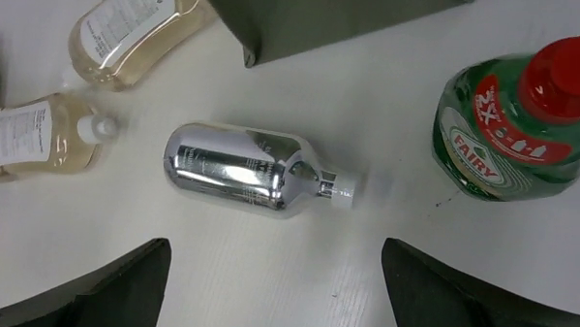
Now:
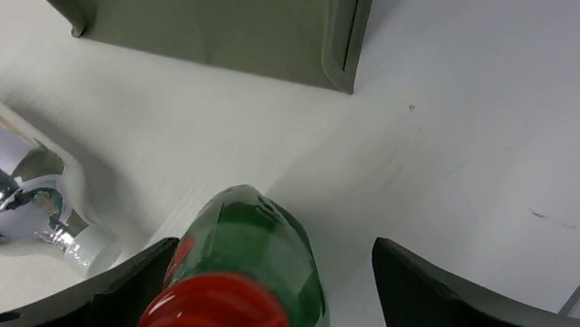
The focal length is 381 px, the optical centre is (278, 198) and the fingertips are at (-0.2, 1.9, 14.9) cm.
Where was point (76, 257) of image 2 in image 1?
[342, 195]
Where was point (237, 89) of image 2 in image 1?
[383, 43]
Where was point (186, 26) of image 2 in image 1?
[336, 15]
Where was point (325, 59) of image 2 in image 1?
out of view
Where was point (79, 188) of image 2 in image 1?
[314, 155]
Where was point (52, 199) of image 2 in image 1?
[306, 167]
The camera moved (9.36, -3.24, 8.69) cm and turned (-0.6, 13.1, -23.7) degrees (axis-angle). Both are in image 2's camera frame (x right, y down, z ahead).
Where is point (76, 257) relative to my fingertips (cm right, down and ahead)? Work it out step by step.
Match in image 1: (342, 195)
Lens distortion: small
With the camera's turn undone = (342, 195) rotated by (0.6, -13.1, 23.7) degrees = (253, 199)
Shift in x = 253 − 76 = 177 px
Pixels from centre = 253 − 278 = -25 px
Depth = (focal length × move right − pixels from centre × move ahead) / shift = (381 × 9.36 − (-25) × 8.69) / 177 = (3566.16 − (-217.25)) / 177 = 3783.41 / 177 = 21.4 cm
Right of the camera ≈ -11.5 cm
Down from the camera ≈ 3.4 cm
From the fingertips = (right, down, depth) − fingertips = (-11.5, 3.4, 21.4) − (-0.2, 1.9, 14.9) = (-11.3, 1.5, 6.5) cm
Between the fingers? no
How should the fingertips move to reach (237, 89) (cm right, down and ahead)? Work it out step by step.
Match in image 1: (383, 43)
Lens distortion: small
With the camera's turn undone = (383, 43) rotated by (0.6, -13.1, 23.7) degrees = (347, 82)
Shift in x = 347 − 237 = 110 px
Pixels from centre = 347 − 278 = 69 px
Depth = (focal length × move right − pixels from centre × move ahead) / shift = (381 × 9.36 − 69 × 8.69) / 110 = (3566.16 − 599.61) / 110 = 2966.55 / 110 = 27.0 cm
Right of the camera = (x − centre x) × depth / focal length = (237 − 278) × 27.0 / 381 = -2.9 cm
Down from the camera = (y − centre y) × depth / focal length = (89 − 198) × 27.0 / 381 = -7.7 cm
From the fingertips = (right, down, depth) − fingertips = (-2.9, -7.7, 27.0) − (-0.2, 1.9, 14.9) = (-2.7, -9.6, 12.1) cm
Between the fingers? no
